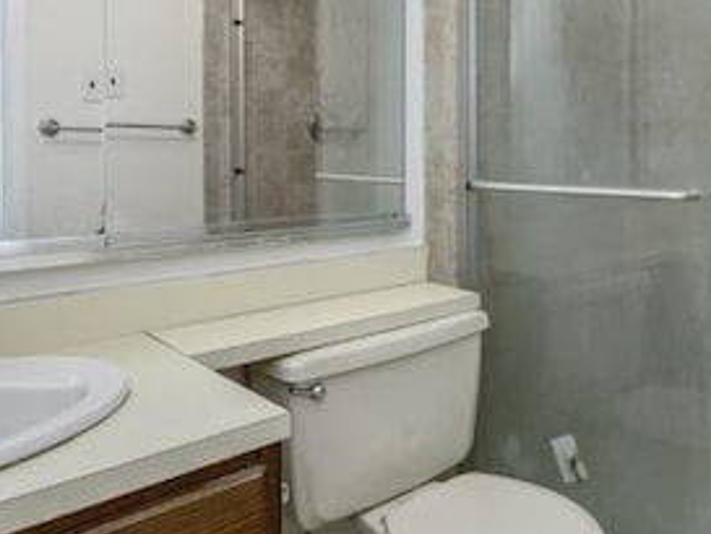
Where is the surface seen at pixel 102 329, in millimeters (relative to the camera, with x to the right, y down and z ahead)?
(-433, 96, 1380)

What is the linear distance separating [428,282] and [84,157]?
851mm

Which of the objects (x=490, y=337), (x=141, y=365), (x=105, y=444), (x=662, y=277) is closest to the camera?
(x=105, y=444)

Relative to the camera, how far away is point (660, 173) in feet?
4.57

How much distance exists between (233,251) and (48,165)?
380 millimetres

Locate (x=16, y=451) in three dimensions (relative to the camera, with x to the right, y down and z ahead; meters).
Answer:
(-0.36, 0.19, 0.89)

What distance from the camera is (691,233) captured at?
1361 millimetres

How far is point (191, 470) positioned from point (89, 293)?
543 mm

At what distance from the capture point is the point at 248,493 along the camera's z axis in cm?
99

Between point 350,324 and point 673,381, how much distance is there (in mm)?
733

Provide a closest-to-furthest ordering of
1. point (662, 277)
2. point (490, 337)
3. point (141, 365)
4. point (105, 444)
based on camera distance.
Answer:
point (105, 444) < point (141, 365) < point (662, 277) < point (490, 337)

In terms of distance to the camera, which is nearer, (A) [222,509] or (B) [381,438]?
(A) [222,509]

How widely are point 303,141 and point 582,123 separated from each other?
2.21 ft

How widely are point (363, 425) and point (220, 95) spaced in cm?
75

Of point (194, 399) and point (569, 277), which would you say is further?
point (569, 277)

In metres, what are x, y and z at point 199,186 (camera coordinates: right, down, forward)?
(-0.31, -0.18, 1.50)

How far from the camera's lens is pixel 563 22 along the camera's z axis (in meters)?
1.58

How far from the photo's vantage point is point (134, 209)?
144 cm

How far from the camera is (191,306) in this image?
1.47 metres

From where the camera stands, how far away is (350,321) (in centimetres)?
143

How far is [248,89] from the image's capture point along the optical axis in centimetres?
155

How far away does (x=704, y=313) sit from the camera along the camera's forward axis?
1.38m

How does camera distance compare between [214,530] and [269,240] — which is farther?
[269,240]
